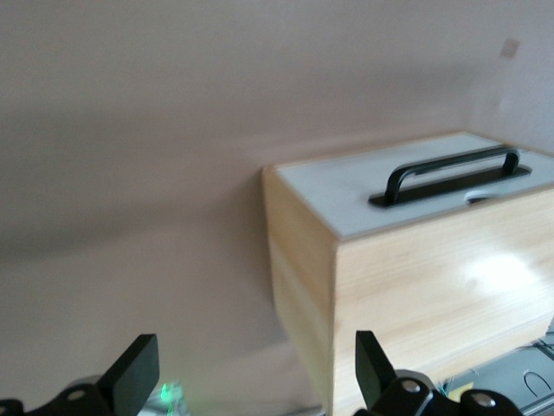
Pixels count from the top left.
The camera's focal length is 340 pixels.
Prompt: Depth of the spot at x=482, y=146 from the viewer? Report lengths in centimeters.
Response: 47.2 cm

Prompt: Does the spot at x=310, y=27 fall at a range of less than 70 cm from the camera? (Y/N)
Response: Y

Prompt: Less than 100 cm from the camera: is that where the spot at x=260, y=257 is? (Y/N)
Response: Y

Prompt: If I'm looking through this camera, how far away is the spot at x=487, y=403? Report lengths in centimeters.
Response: 9.2 cm

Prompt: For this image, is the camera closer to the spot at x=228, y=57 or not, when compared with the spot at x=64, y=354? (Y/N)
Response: Y

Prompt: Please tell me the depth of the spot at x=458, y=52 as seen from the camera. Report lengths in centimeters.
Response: 46.1 cm

